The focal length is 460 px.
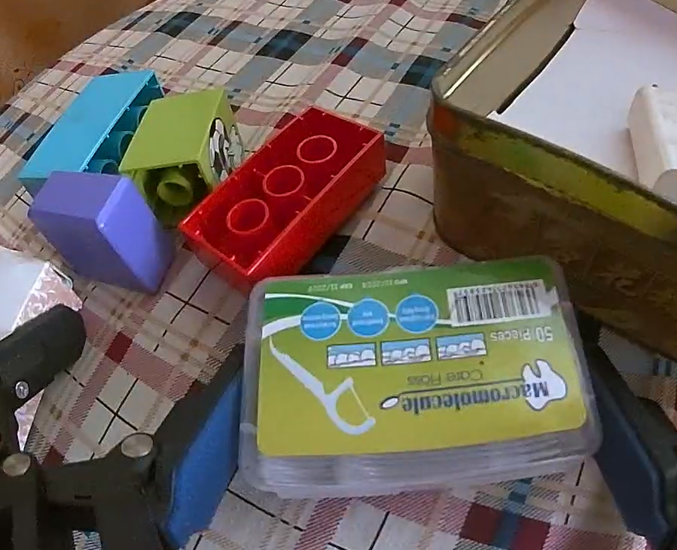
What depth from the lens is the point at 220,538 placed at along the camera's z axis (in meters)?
0.104

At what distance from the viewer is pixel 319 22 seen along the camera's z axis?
222 mm

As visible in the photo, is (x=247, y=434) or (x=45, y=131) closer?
(x=247, y=434)

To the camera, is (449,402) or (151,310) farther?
(151,310)

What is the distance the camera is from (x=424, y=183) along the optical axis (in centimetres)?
15.6

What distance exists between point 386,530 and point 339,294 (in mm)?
59

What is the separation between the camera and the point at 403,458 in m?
0.087

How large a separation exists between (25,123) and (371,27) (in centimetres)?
20.2

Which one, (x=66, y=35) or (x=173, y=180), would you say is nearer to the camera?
(x=173, y=180)

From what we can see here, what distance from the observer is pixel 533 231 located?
0.362 ft

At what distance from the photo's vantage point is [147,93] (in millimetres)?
172

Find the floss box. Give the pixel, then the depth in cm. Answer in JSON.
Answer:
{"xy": [417, 373], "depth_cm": 9.4}

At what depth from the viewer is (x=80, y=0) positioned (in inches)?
30.89

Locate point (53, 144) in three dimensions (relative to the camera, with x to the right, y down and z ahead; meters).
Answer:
(-0.116, -0.047, 0.155)

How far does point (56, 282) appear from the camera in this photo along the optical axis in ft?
0.430

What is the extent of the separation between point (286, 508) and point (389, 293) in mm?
61

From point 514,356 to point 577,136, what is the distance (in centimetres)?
10.1

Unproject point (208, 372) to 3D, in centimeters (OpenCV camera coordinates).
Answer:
(-3.9, 2.9, 13.0)
